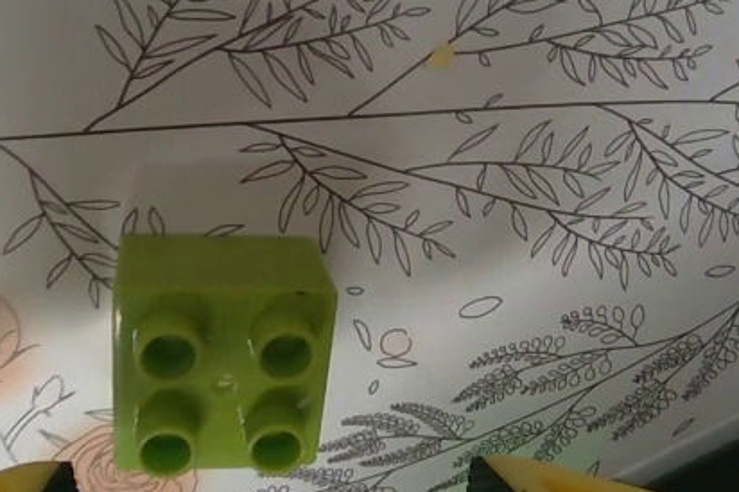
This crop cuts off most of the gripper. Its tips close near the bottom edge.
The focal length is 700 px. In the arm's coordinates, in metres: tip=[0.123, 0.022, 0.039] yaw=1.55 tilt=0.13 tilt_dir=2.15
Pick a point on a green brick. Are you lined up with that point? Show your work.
Green brick: pixel (223, 318)
Spot straight below the gripper: (267, 442)
Offset right in the image ~ -0.005 m
Offset up in the image ~ 0.020 m
Image right, in the arm's axes = (cos(yaw), sin(yaw)) = (cos(1.55), sin(1.55)) = (0.021, 1.000)
Image up, in the arm's axes = (-sin(yaw), cos(yaw)) = (-1.000, 0.021)
Move = offset right * image right + offset up * image up = -0.005 * (0.021, 1.000) + 0.020 * (-1.000, 0.021) = (-0.020, -0.005) m
New position = tip + move = (0.123, 0.022) + (-0.020, -0.005) = (0.103, 0.017) m
Distance to move = sqrt((-0.020)**2 + (-0.005)**2) = 0.021 m
Lined up (within 0.02 m)? 0.021 >= 0.02, so no
